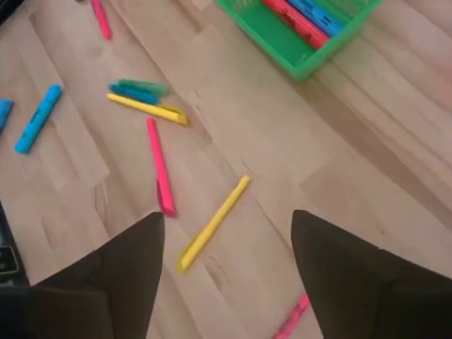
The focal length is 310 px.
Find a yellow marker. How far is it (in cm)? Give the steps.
Location: (200, 240)
Endpoints: (179, 268), (249, 177)
Apparent size = √((249 − 179)² + (268 − 177)²) = 115 px
True size ≈ 13.2 cm
Distance from the camera = focal length × true size ÷ apparent size = 310 × 13.2 ÷ 115 = 35.6 cm
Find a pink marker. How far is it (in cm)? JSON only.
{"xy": [164, 192], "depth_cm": 37.6}
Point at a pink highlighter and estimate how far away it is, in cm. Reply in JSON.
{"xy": [102, 13], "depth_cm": 48.6}
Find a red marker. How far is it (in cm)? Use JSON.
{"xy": [313, 36], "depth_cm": 33.5}
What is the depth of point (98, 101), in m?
0.456
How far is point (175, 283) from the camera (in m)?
0.358
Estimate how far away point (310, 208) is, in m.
0.321
